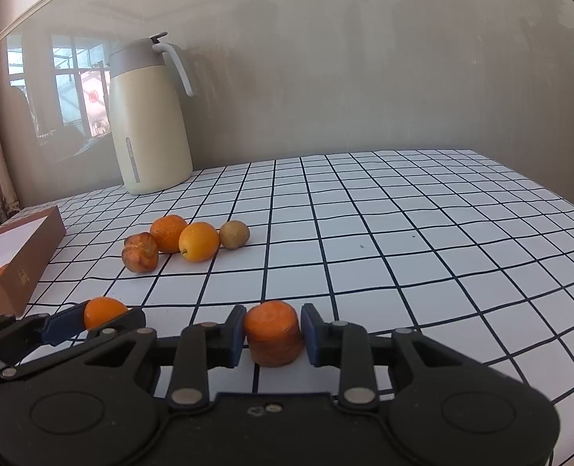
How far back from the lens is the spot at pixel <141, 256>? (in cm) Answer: 22.7 cm
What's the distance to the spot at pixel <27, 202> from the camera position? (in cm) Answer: 60.1 cm
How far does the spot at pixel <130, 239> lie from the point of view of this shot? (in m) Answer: 0.232 m
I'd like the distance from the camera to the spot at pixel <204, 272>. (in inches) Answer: 9.3 in
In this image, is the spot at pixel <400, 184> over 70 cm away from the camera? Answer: No
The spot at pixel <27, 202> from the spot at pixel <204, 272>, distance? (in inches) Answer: 31.0 in
